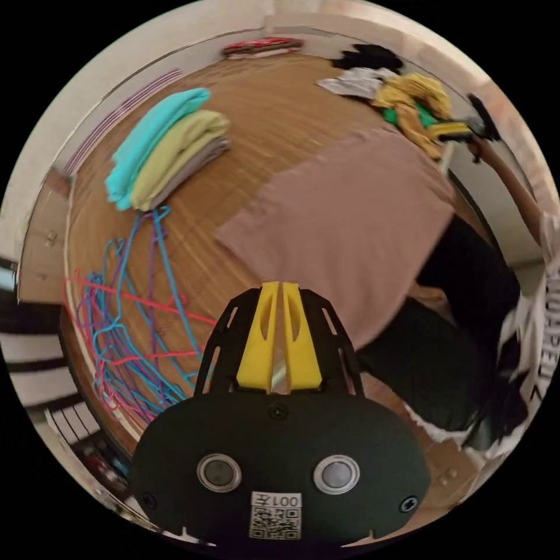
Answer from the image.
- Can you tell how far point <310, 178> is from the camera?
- Roughly 23.6 cm.
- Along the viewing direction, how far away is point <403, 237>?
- Roughly 21.7 cm.
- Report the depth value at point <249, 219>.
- Roughly 23.3 cm.
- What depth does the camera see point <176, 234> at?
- Roughly 24.1 cm.
